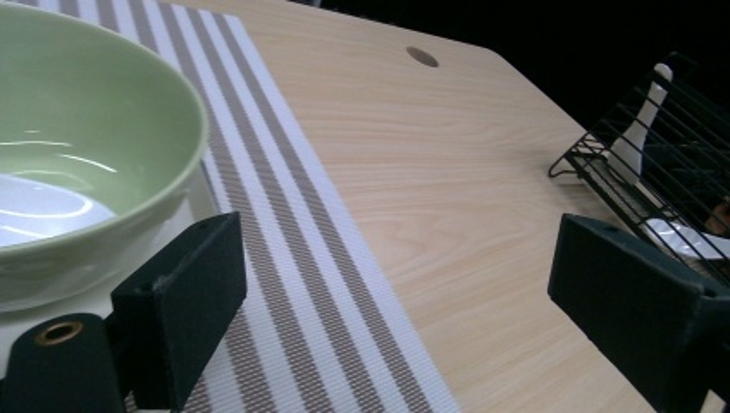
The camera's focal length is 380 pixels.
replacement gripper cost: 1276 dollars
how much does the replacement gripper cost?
1276 dollars
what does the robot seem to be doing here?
probably moving tableware on a table
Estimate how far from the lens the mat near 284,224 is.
21.6 cm
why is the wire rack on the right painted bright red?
it isn't red, the wire rack is black.
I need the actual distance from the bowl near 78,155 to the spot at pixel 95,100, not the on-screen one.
2.9 cm
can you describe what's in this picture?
a black gripper is over a light wooden table with a green bowl on a striped mat and a black wire rack holding white spoons off to the right.
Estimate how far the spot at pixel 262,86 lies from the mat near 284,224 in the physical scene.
14.3 cm
